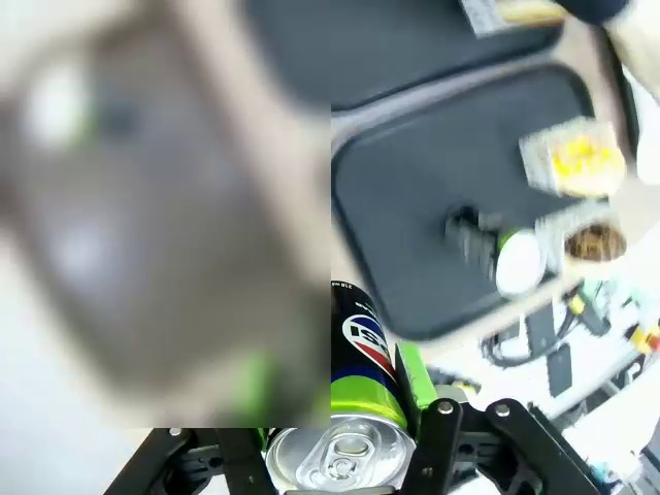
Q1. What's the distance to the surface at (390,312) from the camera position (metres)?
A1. 0.410 m.

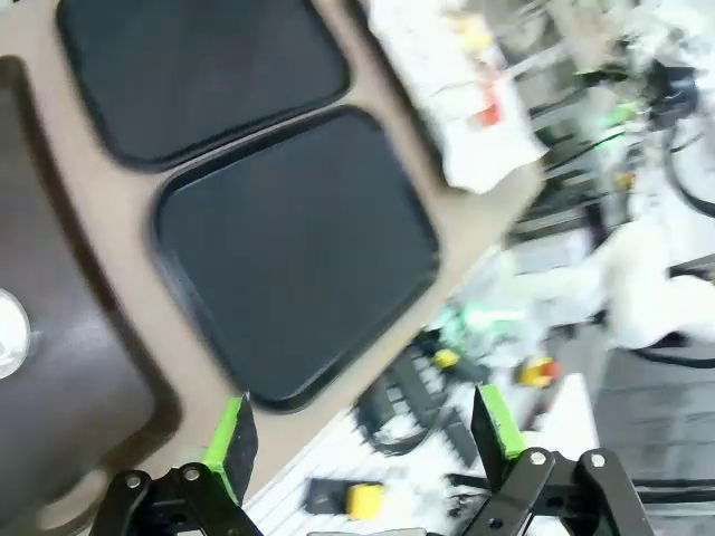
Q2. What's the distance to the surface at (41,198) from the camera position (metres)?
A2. 0.271 m.

